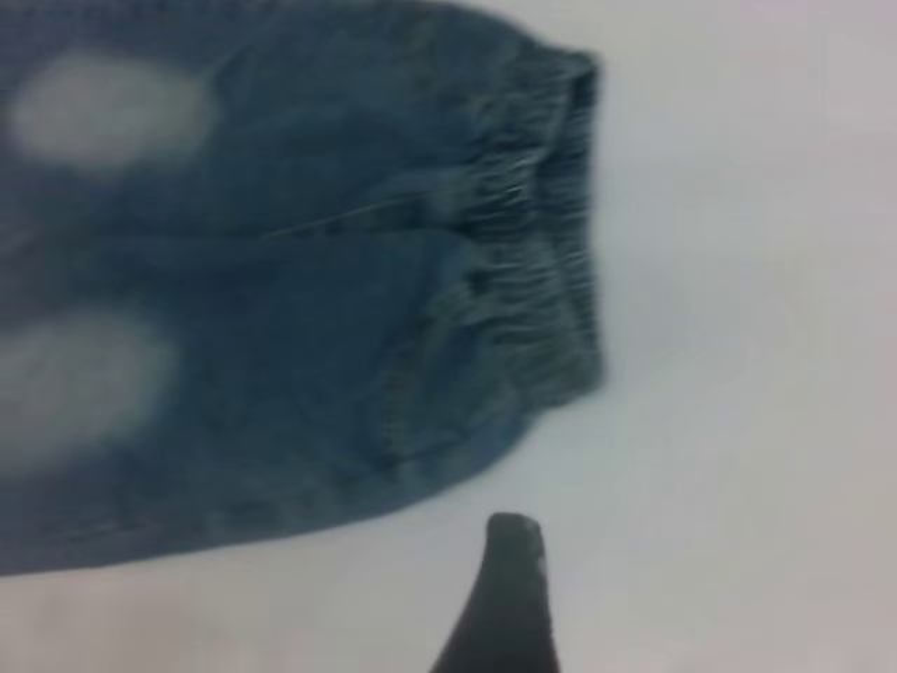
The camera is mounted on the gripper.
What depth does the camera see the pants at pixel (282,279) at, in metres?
It's about 0.536 m away.
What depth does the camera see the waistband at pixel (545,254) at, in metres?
It's about 0.507 m away.
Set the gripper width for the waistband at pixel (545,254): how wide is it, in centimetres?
Approximately 7.6 cm.
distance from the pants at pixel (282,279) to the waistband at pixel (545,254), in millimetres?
Close to 165 mm.
